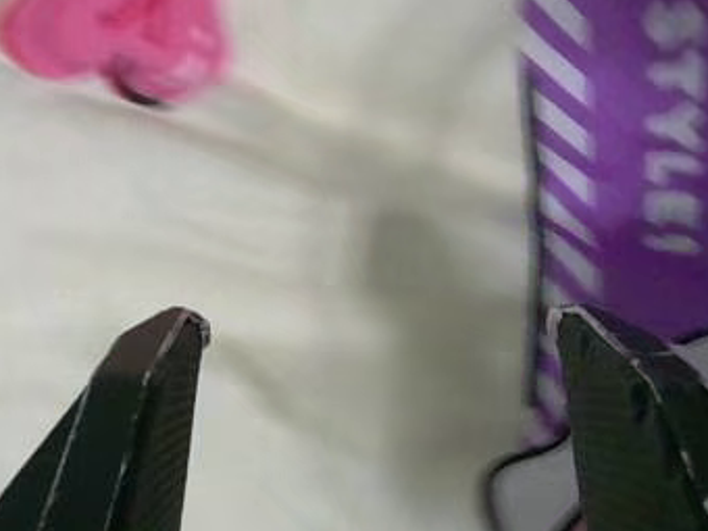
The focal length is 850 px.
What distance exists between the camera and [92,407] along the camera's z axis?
8.4cm

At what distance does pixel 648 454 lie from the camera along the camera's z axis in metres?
0.085

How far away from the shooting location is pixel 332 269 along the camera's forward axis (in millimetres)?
214

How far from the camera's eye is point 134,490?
7.8 centimetres

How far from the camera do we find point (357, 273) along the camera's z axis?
20.9 centimetres

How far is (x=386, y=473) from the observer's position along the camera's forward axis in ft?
0.656

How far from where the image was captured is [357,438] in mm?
204
